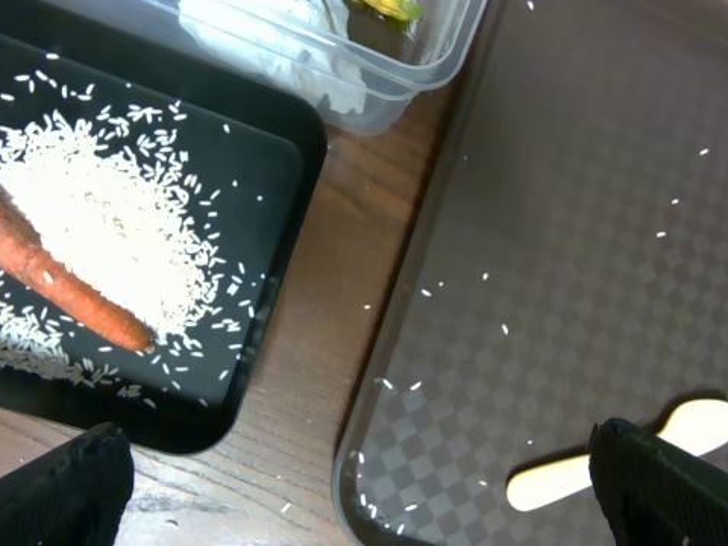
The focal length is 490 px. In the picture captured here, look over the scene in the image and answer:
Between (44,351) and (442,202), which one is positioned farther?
(442,202)

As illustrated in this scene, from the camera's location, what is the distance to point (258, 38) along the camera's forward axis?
0.226 metres

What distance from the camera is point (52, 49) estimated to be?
0.871ft

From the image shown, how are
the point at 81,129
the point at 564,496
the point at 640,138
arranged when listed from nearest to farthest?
1. the point at 81,129
2. the point at 564,496
3. the point at 640,138

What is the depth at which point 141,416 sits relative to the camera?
25.7cm

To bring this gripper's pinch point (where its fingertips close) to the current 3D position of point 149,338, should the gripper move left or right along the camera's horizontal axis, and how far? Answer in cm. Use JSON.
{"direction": "left", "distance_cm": 11.2}

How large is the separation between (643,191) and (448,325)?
163 millimetres

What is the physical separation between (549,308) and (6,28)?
13.69 inches

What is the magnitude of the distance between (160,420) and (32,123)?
17.6cm

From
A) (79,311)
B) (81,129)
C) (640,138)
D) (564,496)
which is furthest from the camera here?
(640,138)

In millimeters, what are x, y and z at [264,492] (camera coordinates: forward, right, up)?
(273, -56, -122)

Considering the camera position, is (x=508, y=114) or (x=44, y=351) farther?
(x=508, y=114)

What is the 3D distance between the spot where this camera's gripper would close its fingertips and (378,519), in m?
0.214

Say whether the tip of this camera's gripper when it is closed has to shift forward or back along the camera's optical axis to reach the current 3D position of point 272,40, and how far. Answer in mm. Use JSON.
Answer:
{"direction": "forward", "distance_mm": 125}

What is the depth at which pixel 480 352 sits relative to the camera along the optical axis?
0.298 metres

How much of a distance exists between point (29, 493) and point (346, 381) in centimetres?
22.2

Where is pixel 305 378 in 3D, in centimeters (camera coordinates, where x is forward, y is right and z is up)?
(28.2, -3.4, -6.0)

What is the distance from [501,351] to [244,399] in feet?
0.505

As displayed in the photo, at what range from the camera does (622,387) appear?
0.312 m

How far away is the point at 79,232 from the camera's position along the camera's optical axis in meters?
0.261

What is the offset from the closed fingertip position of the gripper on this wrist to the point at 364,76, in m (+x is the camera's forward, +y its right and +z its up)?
(0.122, 0.003, 0.120)

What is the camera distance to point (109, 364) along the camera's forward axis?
0.852 ft

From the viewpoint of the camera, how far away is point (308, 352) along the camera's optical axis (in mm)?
284

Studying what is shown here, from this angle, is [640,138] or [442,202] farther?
[640,138]

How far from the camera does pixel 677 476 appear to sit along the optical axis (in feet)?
0.224

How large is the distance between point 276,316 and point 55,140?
15.4 centimetres

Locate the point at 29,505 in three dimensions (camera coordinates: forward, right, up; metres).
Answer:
(0.069, -0.048, -0.033)
